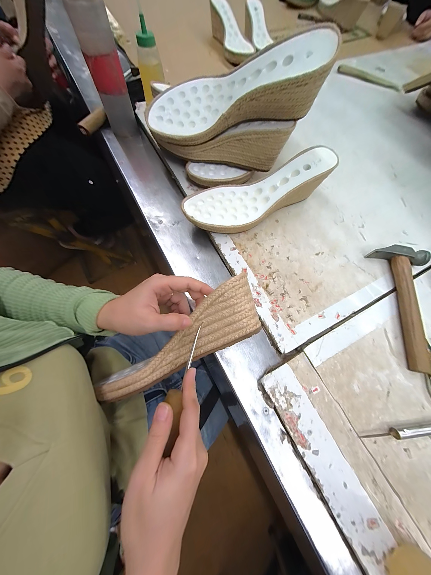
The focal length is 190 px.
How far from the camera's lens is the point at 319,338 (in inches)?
10.73

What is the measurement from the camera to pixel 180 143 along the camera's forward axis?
31.4 cm

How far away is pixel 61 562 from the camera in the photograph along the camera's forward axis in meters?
0.128

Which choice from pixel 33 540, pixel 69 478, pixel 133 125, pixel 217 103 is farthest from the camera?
pixel 133 125

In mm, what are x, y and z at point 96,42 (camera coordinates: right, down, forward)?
(-200, -413, 313)

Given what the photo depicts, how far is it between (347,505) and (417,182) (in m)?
0.591

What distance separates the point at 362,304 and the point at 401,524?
25.0 cm

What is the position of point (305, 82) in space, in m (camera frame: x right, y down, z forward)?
(0.107, -0.244, 0.220)

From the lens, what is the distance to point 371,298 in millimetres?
300

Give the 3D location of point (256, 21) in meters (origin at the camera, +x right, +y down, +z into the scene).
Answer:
(0.138, -0.898, 0.626)

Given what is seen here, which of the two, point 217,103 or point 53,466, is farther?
point 217,103

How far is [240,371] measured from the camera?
264 millimetres

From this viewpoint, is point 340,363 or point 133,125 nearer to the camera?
point 340,363

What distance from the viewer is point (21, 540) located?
120 mm

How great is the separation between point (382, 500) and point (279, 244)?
344mm

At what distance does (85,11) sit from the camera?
0.923 ft

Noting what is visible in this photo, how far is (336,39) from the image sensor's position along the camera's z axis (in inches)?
8.03

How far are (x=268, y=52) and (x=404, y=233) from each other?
1.223ft

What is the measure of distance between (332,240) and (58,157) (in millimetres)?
779

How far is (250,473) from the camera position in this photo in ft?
3.192

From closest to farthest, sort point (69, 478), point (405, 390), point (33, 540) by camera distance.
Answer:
point (33, 540)
point (69, 478)
point (405, 390)

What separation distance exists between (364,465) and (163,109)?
571mm

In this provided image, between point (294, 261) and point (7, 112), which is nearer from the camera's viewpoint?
point (294, 261)
